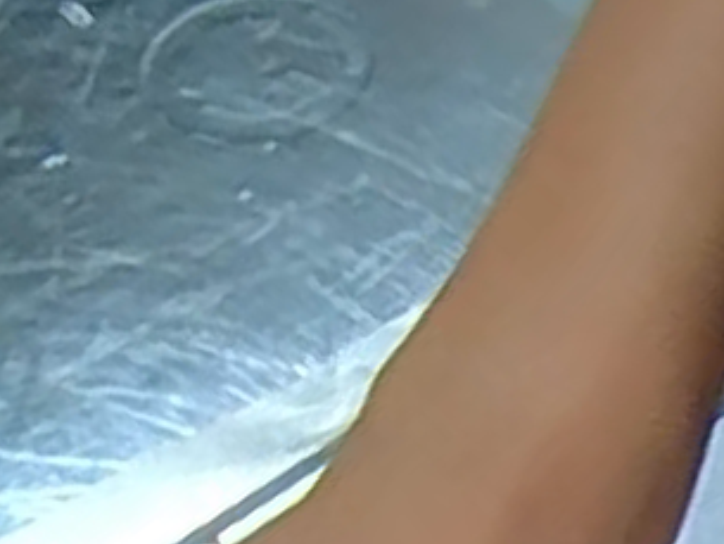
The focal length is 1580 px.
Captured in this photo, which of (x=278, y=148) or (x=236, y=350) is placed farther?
(x=278, y=148)

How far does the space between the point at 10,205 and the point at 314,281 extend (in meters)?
0.114

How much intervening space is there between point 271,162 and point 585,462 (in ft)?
1.024

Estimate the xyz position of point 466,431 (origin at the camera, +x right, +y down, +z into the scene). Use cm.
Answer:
(1.8, 2.7, 27.2)

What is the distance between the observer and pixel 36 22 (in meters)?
0.618

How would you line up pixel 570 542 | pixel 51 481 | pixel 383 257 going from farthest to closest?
pixel 383 257
pixel 51 481
pixel 570 542

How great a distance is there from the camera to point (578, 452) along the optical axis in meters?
0.263

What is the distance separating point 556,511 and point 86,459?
24.9cm

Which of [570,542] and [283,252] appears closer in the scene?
[570,542]

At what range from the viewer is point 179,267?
522 millimetres

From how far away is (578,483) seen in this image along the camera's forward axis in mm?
261

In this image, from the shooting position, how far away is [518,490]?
0.261 m

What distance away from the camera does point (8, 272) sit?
0.526 metres

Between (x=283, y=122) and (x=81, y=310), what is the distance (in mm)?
112

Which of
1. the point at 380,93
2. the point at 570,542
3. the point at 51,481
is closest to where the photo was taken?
the point at 570,542

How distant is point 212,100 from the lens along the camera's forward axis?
0.582 metres

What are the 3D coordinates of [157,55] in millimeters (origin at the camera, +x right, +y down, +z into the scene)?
(-78, -82, 598)

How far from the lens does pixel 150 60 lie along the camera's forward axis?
596 mm

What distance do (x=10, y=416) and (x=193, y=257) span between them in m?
0.085

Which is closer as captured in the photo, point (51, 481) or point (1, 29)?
point (51, 481)

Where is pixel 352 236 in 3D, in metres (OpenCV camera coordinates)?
(-0.003, -0.012, 0.535)

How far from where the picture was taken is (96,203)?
0.545 m

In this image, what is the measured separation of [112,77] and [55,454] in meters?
0.172
